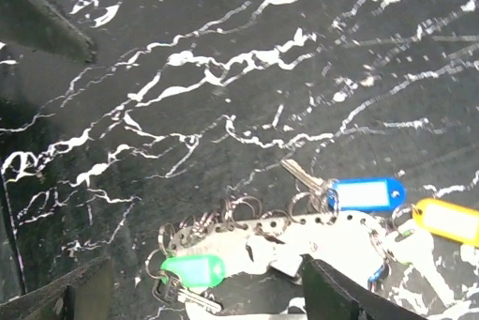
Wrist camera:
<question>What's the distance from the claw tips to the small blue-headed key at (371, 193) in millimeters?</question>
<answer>159 mm.</answer>
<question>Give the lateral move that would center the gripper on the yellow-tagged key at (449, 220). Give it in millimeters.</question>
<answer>Right 146 mm.</answer>
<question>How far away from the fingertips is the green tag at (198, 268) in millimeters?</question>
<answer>137 mm.</answer>
